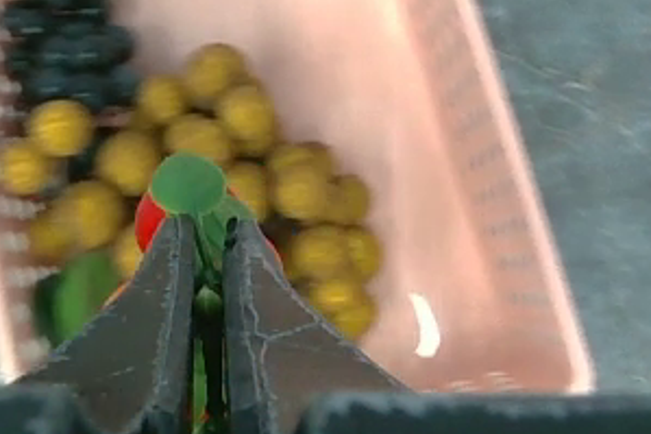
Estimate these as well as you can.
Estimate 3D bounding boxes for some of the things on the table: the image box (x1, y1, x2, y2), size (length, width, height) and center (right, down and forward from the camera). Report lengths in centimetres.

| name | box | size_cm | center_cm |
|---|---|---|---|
| yellow object | [324, 174, 370, 225] | [2.0, 1.7, 6.2] | [0.8, -0.6, 37.5] |

